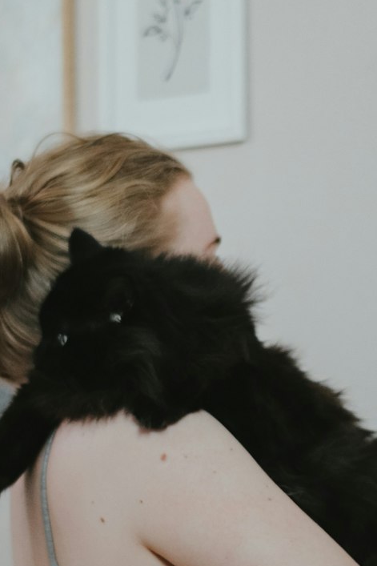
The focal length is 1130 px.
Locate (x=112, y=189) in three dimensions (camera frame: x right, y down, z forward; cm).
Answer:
(-8, -10, 115)

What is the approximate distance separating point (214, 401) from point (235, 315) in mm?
81

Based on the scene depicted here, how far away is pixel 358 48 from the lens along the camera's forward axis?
1.77 m

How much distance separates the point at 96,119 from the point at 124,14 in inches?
7.6

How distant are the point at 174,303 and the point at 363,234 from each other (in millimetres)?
814

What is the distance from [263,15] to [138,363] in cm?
105

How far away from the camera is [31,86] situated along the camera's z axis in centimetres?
207

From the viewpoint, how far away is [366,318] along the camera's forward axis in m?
1.74

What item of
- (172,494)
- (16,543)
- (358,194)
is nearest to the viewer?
(172,494)

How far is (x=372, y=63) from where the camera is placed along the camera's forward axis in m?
1.75

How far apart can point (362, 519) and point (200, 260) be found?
28 cm

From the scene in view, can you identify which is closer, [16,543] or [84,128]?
[16,543]

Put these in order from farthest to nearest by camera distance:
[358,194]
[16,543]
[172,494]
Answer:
1. [358,194]
2. [16,543]
3. [172,494]

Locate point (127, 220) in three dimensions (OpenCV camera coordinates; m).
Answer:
(-0.06, -0.06, 1.14)

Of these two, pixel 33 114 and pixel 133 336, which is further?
pixel 33 114

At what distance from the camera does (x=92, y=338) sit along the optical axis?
0.98m

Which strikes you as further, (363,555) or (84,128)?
(84,128)

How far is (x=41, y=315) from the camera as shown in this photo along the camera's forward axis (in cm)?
102

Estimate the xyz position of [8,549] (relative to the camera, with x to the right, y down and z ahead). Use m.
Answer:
(-0.32, 0.47, 2.00)

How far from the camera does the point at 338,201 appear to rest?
69.9 inches

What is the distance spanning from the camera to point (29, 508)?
1.06 m

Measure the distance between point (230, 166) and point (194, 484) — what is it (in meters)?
1.02

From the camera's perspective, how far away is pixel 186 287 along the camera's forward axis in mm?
1018
